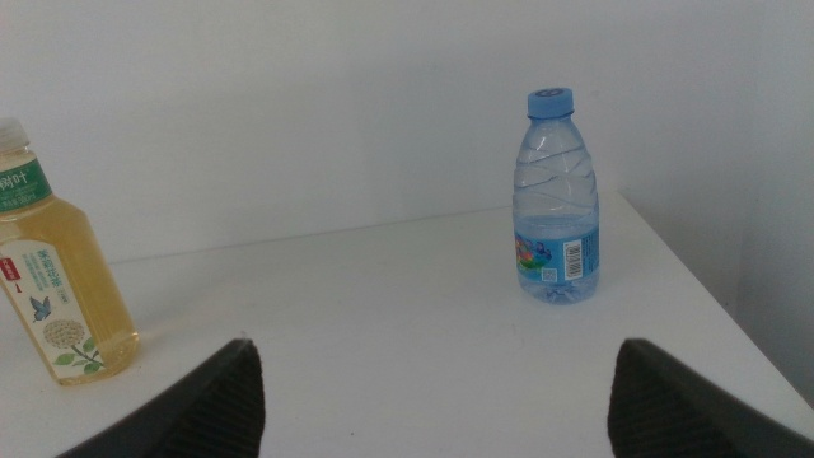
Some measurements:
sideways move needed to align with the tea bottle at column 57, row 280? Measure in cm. left by 26.3 cm
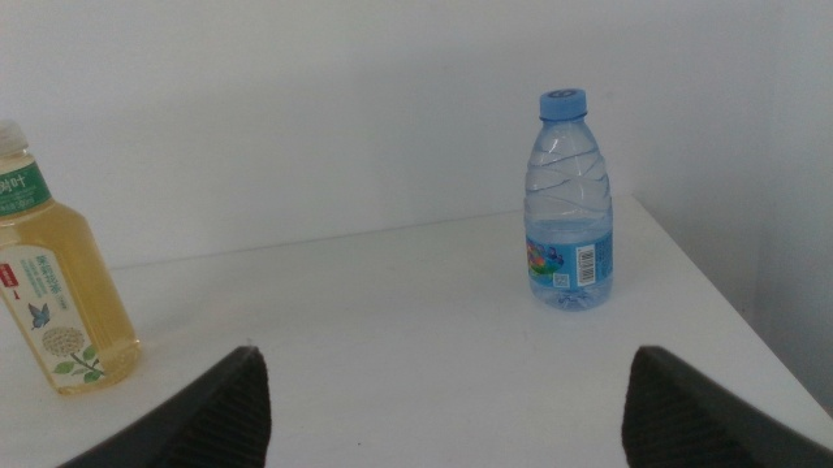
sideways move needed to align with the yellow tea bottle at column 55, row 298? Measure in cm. left by 26.8 cm
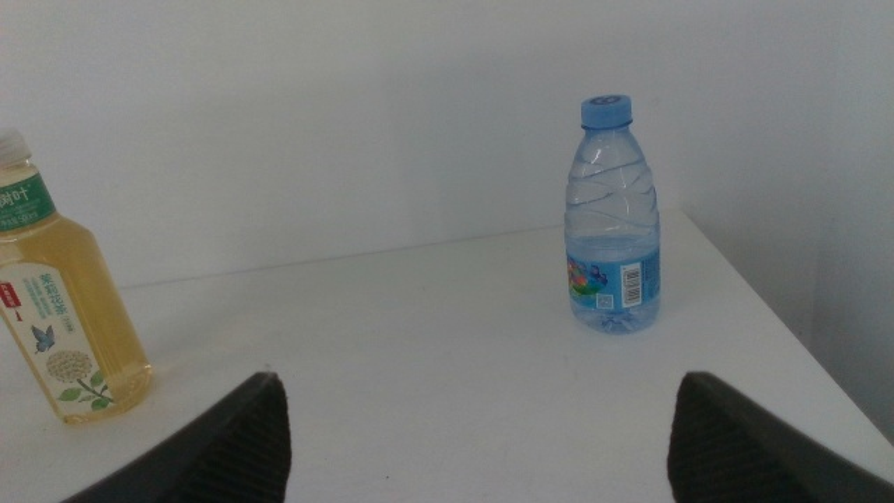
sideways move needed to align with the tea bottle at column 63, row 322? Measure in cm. left by 26.6 cm
